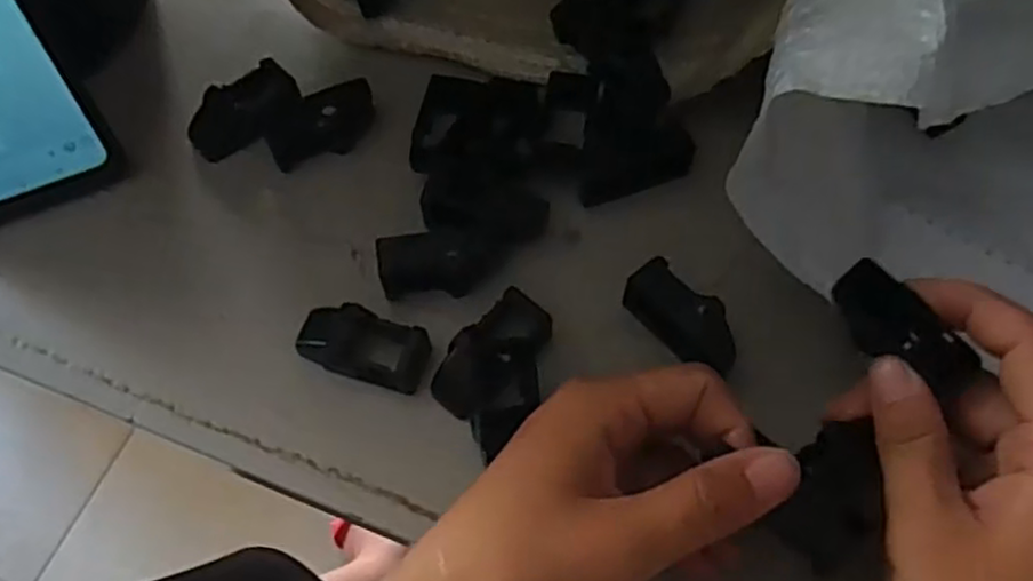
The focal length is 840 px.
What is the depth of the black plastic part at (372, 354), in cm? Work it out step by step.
Edges: (304, 322), (425, 368)
Actual span ≈ 4.9 cm
Apparent span = √((425 - 304)² + (368 - 322)²) = 129 px
Distance = focal length × actual span / apparent span = 840 × 4.9 / 129 = 31.9 cm
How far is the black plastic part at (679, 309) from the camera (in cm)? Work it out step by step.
Edges: (634, 271), (733, 364)
Actual span ≈ 5.1 cm
Apparent span = √((733 - 634)² + (364 - 271)²) = 136 px
Distance = focal length × actual span / apparent span = 840 × 5.1 / 136 = 31.5 cm
